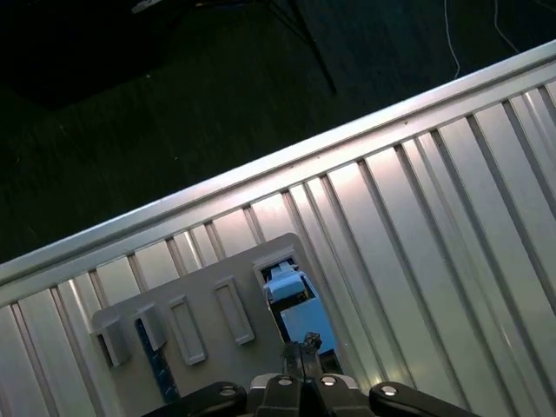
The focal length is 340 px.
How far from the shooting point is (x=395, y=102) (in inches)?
46.57

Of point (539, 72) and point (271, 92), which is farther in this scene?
point (271, 92)

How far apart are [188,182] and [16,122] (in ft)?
2.032

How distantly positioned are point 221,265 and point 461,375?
249 mm

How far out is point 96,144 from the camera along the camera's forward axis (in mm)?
1140

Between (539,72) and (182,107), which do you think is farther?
(182,107)

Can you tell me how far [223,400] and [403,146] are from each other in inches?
11.68

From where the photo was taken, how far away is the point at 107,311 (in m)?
0.313

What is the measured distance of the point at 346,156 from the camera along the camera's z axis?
1.092 ft

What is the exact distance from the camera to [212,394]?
10.3 cm

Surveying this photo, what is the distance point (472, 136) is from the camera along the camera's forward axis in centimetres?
33.4

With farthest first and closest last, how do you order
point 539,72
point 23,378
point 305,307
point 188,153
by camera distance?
point 188,153 → point 539,72 → point 23,378 → point 305,307

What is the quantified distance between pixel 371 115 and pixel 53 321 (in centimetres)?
36.0

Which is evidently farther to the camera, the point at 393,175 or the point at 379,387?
the point at 393,175

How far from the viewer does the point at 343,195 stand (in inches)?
13.00

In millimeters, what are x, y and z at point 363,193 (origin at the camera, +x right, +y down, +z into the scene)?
(82, -18, 330)

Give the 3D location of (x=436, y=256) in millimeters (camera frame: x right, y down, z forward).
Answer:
(151, 42, 327)

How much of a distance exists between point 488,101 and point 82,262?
1.392ft

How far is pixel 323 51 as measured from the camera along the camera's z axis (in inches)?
46.72

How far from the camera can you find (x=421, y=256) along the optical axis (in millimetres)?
327

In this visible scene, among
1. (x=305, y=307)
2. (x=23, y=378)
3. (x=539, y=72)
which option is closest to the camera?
(x=305, y=307)

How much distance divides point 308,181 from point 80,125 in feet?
3.604

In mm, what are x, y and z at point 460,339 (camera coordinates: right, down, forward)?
(172, 120, 322)
